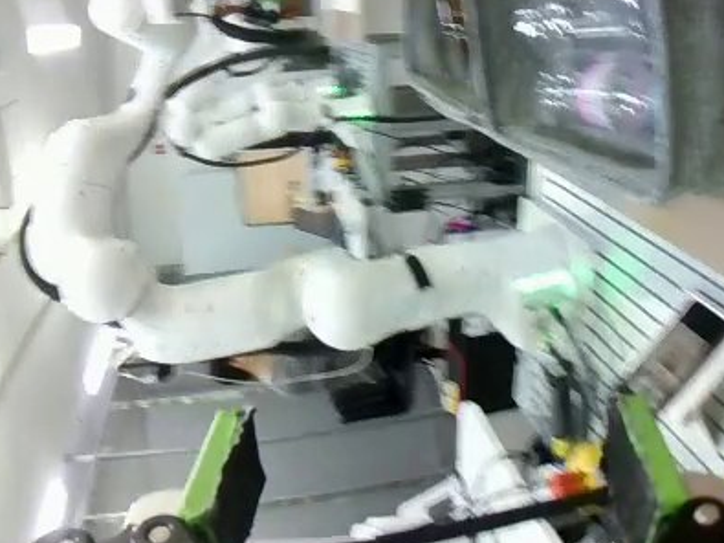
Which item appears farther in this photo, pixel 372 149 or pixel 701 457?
pixel 372 149

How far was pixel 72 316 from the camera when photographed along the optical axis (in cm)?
422.1

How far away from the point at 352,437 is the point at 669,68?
4.515 metres

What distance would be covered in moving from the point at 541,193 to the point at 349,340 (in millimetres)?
402

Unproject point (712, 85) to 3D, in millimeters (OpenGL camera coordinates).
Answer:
(200, 105, -329)

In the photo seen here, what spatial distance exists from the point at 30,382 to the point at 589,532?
10.906 feet

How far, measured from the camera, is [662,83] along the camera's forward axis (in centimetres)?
32.9

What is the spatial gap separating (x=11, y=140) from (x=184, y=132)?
163.0 cm

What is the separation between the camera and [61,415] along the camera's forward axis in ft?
12.323

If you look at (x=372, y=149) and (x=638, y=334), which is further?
(x=372, y=149)

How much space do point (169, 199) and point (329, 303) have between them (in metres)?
5.122

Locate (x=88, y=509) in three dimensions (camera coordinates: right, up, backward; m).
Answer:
(-1.697, -1.472, -3.657)

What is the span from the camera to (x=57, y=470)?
3.549m

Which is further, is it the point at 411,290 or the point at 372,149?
the point at 372,149

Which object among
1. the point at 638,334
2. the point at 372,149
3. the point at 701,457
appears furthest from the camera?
the point at 372,149

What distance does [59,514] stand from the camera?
3431 millimetres

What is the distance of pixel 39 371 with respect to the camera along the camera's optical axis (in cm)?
350.2

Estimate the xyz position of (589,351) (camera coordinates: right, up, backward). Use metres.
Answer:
(0.327, -0.119, -0.910)

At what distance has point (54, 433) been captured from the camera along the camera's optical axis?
3611 millimetres

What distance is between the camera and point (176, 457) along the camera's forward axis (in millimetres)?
4098

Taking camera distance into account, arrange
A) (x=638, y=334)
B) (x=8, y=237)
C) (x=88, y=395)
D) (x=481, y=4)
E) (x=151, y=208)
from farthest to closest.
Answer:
(x=151, y=208), (x=88, y=395), (x=8, y=237), (x=638, y=334), (x=481, y=4)

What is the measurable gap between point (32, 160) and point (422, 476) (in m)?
3.275

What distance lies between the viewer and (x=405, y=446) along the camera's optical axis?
4.584 metres
